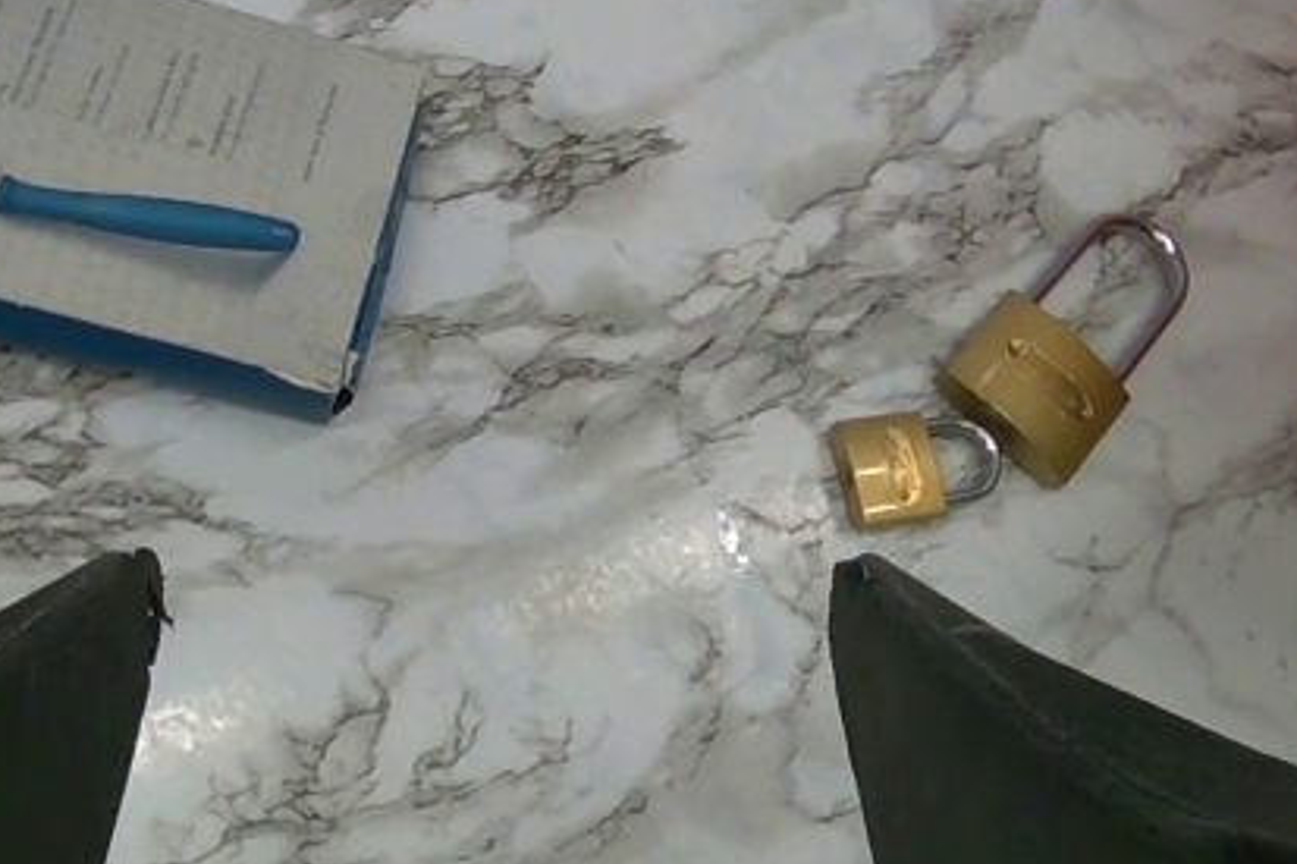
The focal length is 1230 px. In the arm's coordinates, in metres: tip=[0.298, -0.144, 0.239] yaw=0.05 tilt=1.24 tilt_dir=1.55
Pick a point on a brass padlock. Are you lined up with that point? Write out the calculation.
Brass padlock: pixel (1025, 375)
Going straight down, the gripper lands at: (369, 759)
Offset right in the image ≈ 0.213 m
Offset up in the image ≈ 0.127 m
Image right, in the arm's axes = (cos(yaw), sin(yaw)) = (cos(0.05), sin(0.05)) = (0.999, 0.050)
Image up, in the arm's axes = (-sin(yaw), cos(yaw)) = (-0.050, 0.999)
Move = offset right * image right + offset up * image up = 0.213 * (0.999, 0.050) + 0.127 * (-0.050, 0.999) = (0.206, 0.138) m
Goal = tip + move = (0.298, -0.144) + (0.206, 0.138) = (0.504, -0.006) m
Distance to move = sqrt(0.206^2 + 0.138^2) = 0.248 m
Lined up (within 0.02 m)? 0.248 >= 0.02, so no
